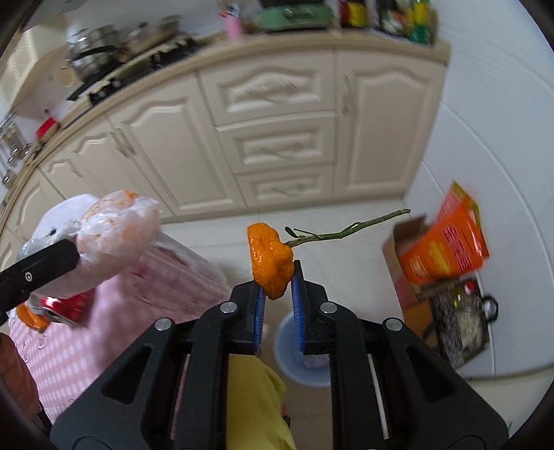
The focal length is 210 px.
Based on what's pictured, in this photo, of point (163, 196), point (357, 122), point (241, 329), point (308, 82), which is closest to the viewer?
point (241, 329)

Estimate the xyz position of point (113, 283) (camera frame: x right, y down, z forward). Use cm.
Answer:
(-17.9, 7.6, 17.0)

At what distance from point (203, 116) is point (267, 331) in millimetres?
818

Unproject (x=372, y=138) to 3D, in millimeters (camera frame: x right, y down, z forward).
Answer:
(350, -277, 711)

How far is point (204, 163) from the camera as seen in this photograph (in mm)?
784

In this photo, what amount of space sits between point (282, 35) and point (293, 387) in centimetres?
119.6

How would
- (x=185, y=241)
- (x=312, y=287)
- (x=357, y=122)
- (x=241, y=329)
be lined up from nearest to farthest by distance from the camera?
(x=241, y=329), (x=312, y=287), (x=357, y=122), (x=185, y=241)

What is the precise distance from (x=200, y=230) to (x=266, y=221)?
35.8 cm

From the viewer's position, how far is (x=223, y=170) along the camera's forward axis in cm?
82.3

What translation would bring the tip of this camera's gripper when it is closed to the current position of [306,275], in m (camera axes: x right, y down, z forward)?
(0.117, 0.228, 0.743)

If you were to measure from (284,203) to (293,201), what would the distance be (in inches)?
1.67

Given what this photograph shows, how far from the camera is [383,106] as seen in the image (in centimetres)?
59.7

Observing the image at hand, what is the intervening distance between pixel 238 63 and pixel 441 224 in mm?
816

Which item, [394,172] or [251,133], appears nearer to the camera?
[251,133]

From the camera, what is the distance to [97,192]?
2.816ft

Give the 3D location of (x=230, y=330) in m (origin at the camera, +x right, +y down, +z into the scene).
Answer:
(-0.017, 0.042, 0.067)

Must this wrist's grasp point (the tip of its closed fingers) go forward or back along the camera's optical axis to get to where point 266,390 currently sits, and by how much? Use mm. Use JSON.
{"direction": "forward", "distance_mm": 141}

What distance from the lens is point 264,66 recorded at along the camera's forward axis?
1.641 feet

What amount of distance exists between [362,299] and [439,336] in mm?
382

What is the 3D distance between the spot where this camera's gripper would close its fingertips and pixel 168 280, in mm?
245

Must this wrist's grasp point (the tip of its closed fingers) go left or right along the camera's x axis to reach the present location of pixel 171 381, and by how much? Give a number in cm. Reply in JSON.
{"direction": "left", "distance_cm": 3.7}

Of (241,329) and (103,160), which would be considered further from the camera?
(103,160)

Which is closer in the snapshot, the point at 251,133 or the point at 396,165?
the point at 251,133

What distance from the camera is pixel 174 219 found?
3.596ft

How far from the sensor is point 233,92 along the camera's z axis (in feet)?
1.85

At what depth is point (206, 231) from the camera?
107.5 cm

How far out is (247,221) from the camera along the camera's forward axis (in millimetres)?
1078
